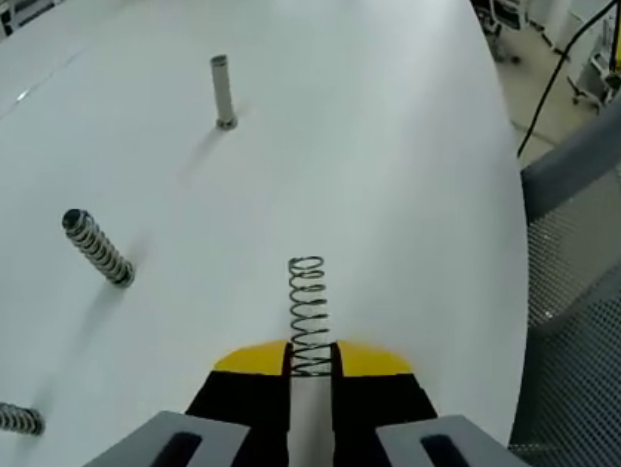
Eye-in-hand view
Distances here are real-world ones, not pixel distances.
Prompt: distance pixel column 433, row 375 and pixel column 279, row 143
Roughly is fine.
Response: 18 cm

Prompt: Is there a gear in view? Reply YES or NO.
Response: NO

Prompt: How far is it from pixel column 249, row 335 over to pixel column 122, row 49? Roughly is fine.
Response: 39 cm

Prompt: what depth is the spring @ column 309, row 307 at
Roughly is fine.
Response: 16 cm

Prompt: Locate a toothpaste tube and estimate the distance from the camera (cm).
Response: not in frame

